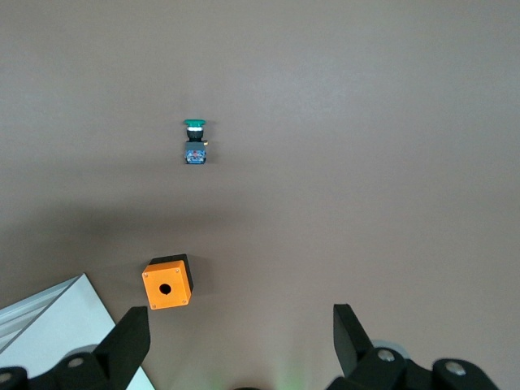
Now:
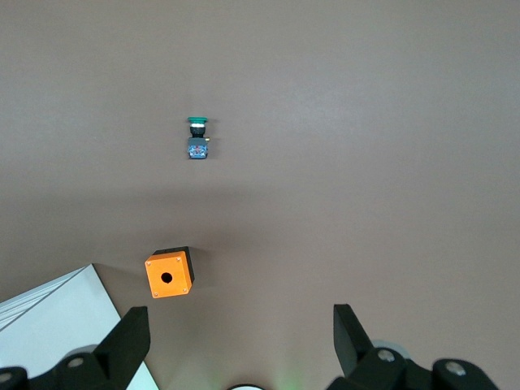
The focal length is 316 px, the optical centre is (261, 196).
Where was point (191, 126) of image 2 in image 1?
[188, 129]
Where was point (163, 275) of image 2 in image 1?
[162, 286]
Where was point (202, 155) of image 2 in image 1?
[200, 160]
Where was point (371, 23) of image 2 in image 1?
[381, 18]
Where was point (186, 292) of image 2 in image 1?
[186, 302]
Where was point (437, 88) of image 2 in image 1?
[447, 88]
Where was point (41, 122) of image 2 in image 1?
[22, 124]
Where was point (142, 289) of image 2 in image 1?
[140, 299]
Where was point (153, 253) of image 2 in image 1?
[150, 263]
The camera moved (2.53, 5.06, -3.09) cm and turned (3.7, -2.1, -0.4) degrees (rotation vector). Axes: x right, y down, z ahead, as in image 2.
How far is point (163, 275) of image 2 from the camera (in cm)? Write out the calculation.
Match in image 1: (162, 286)
Lens distortion: small
Without the rotation = (162, 286) rotated by (-3.7, 2.1, 0.4) degrees = (172, 307)
Disparity in y = 307 - 275 = 32 px
Pixels from centre = 307 - 196 = 111 px
Depth = (focal length · move down - pixels from centre · move ahead) / disparity = (316 · 5.06 - 111 · (-3.09)) / 32 = (1598.96 - (-342.99)) / 32 = 1941.95 / 32 = 60.7 cm
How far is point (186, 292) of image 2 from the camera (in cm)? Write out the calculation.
Match in image 1: (186, 302)
Lens distortion: small
Without the rotation = (186, 302) rotated by (-3.7, 2.1, 0.4) degrees = (196, 324)
Disparity in y = 324 - 292 = 32 px
Pixels from centre = 324 - 196 = 128 px
Depth = (focal length · move down - pixels from centre · move ahead) / disparity = (316 · 5.06 - 128 · (-3.09)) / 32 = (1598.96 - (-395.52)) / 32 = 1994.48 / 32 = 62.3 cm
